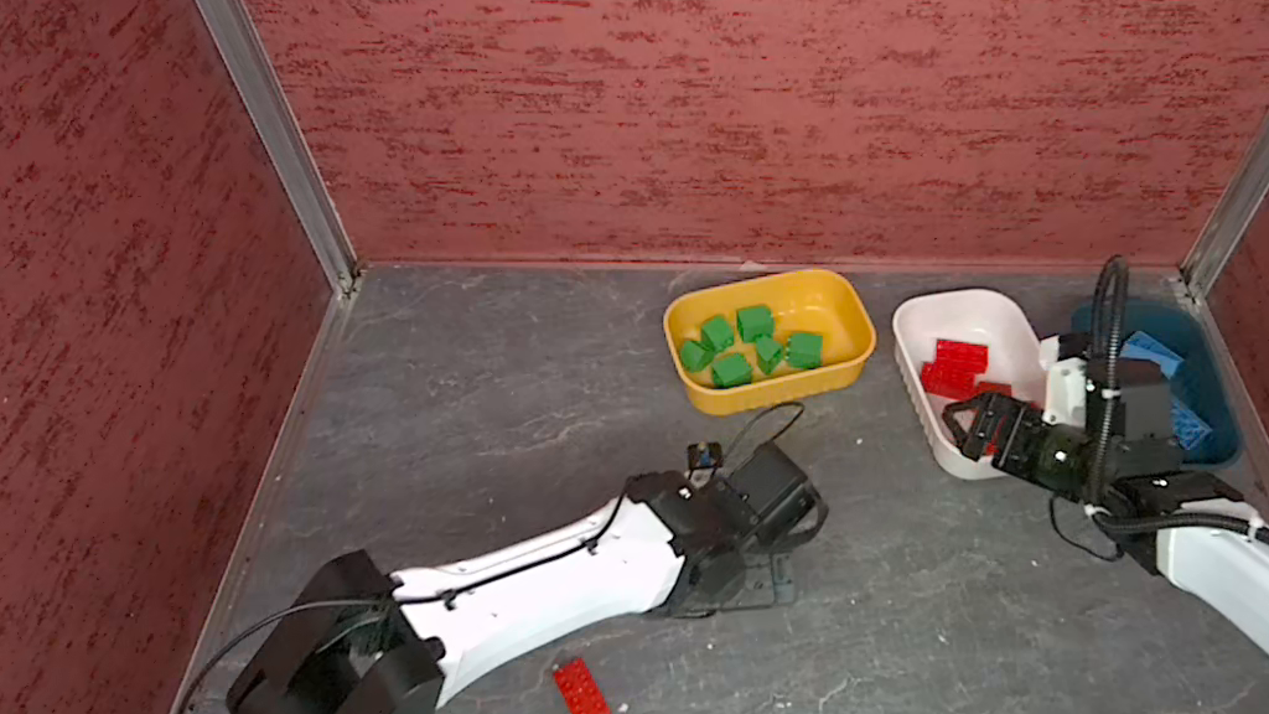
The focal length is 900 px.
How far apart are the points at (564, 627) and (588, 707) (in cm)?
35.2
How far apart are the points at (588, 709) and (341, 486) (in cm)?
40.5
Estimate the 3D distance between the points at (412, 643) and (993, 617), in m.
0.657
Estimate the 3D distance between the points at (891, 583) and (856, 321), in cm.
32.6
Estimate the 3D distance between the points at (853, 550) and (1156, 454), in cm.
36.7
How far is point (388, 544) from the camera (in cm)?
98.4
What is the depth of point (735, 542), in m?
0.624
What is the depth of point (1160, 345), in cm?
111.9
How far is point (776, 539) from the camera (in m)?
0.693
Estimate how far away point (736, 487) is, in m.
0.670
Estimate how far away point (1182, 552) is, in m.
0.619
